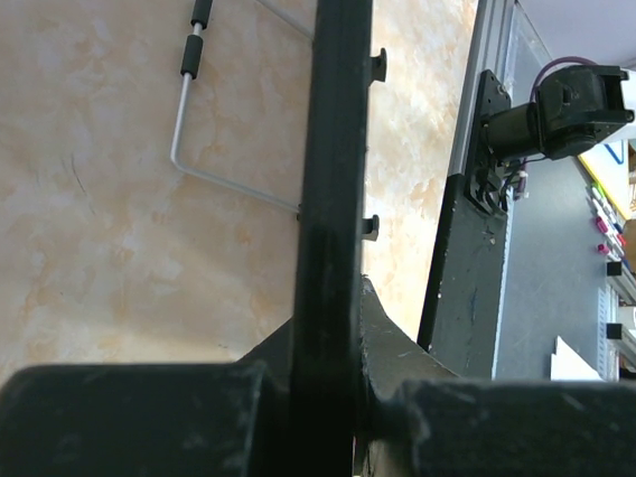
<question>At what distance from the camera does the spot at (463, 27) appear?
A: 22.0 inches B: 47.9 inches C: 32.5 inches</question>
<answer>A</answer>
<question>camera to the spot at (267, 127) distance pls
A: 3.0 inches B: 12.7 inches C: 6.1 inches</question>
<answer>B</answer>
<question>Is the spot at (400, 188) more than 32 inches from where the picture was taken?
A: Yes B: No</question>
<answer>B</answer>
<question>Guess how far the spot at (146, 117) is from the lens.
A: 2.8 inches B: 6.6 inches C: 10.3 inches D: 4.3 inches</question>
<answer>C</answer>
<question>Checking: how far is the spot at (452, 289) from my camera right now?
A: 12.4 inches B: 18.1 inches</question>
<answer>B</answer>
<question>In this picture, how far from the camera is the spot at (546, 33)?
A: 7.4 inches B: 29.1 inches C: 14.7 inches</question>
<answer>B</answer>
